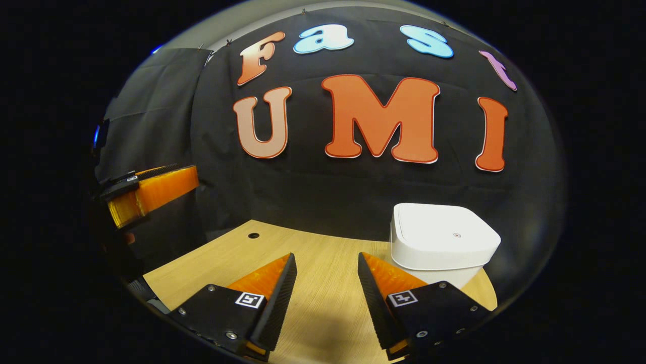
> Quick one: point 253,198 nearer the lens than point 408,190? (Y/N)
N.
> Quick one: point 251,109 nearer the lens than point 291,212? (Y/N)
Y.
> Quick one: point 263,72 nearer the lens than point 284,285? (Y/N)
N.
